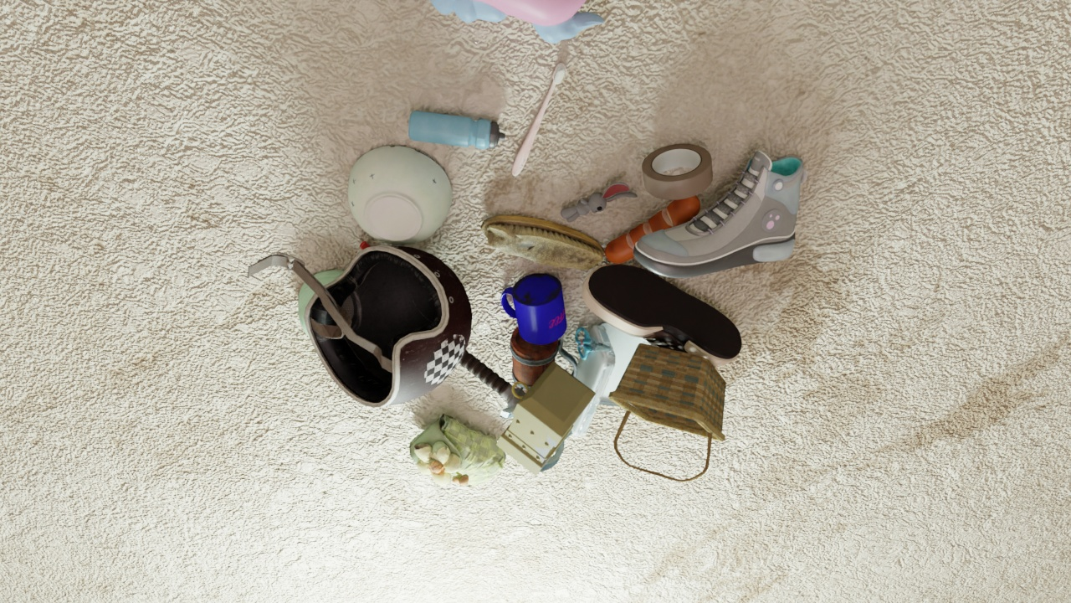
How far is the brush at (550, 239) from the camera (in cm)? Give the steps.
Edges: (482, 225), (605, 259)
Actual size across the line of sight ≈ 19.4 cm
Apparent size = √((605 - 482)² + (259 - 225)²) = 128 px
Focal length ≈ 770 px
Distance from the camera = focal length · actual size / apparent size = 770 · 19.4 / 128 = 116.7 cm
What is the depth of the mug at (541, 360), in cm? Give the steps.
Edges: (516, 328), (516, 393)
Actual size across the line of sight ≈ 11.2 cm
Apparent size = 393 - 328 = 65 px
Distance from the camera = focal length · actual size / apparent size = 770 · 11.2 / 65 = 132.7 cm
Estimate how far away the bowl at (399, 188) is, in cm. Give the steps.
Edges: (347, 194), (452, 194)
Actual size across the line of sight ≈ 15.2 cm
Apparent size = 452 - 347 = 105 px
Distance from the camera = focal length · actual size / apparent size = 770 · 15.2 / 105 = 111.5 cm
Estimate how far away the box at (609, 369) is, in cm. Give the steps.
Edges: (627, 333), (572, 436)
Actual size across the line of sight ≈ 20.2 cm
Apparent size = √((627 - 572)² + (436 - 333)²) = 117 px
Distance from the camera = focal length · actual size / apparent size = 770 · 20.2 / 117 = 132.9 cm
